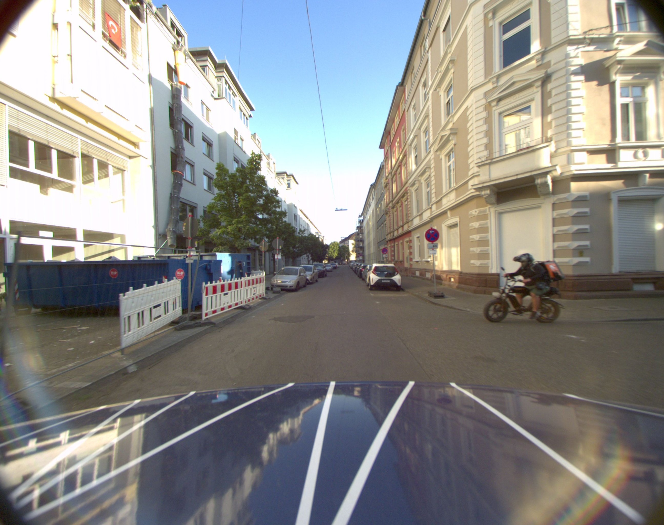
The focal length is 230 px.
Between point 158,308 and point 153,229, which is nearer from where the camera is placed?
point 158,308

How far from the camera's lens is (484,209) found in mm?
9539

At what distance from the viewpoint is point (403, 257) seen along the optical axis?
2345 centimetres

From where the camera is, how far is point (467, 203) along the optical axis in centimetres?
1033

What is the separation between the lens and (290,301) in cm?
1085

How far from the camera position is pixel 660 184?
7.57 meters

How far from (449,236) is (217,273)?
1169cm

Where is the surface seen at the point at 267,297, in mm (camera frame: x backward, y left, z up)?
(-11747, 3340, -1623)

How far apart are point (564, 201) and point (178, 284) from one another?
498 inches

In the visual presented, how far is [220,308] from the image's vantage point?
6943mm

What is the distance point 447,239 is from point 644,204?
259 inches

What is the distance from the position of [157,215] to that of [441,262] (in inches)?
665

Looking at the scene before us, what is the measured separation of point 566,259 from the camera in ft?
25.7

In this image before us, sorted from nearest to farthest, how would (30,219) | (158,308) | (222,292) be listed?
1. (158,308)
2. (222,292)
3. (30,219)

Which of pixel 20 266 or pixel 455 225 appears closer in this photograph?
pixel 20 266

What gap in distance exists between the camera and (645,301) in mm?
7448

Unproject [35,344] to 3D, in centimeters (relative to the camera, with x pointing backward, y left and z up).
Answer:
(-529, 675, -180)

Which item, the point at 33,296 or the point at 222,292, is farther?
the point at 33,296

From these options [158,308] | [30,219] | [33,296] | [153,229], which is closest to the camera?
[158,308]

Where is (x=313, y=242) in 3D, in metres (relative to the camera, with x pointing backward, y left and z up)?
(-45.41, 3.83, 4.42)

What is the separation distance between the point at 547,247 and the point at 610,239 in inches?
66.1

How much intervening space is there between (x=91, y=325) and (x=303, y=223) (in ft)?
186

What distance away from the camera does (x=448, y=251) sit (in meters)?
12.9
